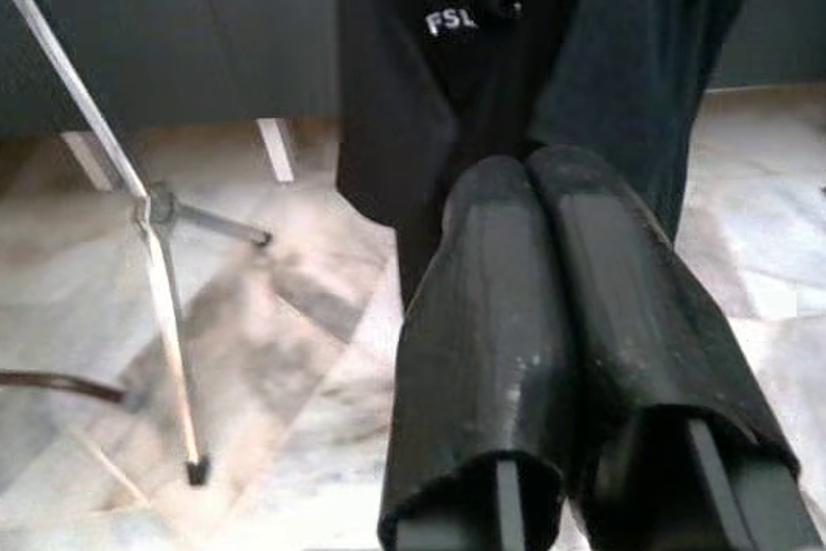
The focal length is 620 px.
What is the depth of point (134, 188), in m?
0.755
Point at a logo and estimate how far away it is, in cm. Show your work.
Position in the image: (454, 19)
Endpoints: (428, 25), (470, 17)
Span in the image = √((470 - 428)² + (25 - 17)²) = 43 px
Actual span ≈ 3.4 cm
Distance = focal length × actual span / span in the image = 620 × 3.4 / 43 = 49.0 cm
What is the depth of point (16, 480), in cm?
85.2
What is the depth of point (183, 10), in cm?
88.0
